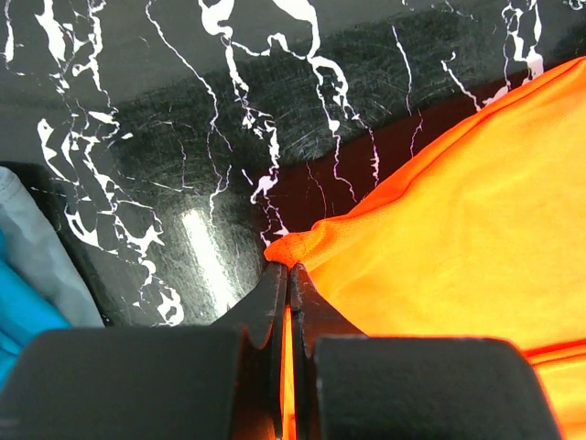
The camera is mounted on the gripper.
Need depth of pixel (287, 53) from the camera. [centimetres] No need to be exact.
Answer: approximately 21 centimetres
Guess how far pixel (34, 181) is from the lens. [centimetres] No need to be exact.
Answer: approximately 21 centimetres
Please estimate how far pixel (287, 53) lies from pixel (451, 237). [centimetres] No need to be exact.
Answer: approximately 17 centimetres
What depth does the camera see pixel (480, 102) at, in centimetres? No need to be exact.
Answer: approximately 24 centimetres
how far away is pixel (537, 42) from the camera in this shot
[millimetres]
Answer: approximately 231 millimetres
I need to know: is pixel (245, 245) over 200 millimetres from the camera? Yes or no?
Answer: yes
